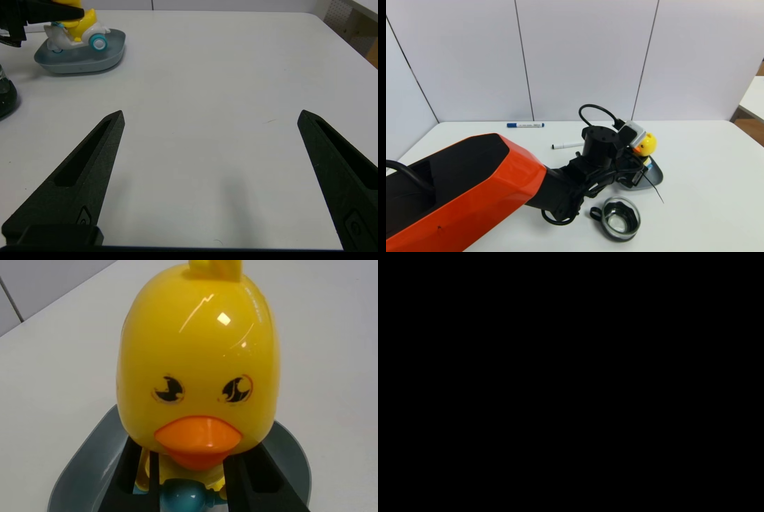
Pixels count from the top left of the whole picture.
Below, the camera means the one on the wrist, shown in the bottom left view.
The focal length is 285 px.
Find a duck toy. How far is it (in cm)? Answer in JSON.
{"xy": [196, 375], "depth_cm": 7.6}
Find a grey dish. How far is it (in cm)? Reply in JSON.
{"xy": [76, 502], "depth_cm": 17.5}
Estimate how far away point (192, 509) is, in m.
0.112
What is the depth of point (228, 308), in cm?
7.3
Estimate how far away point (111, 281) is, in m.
0.371
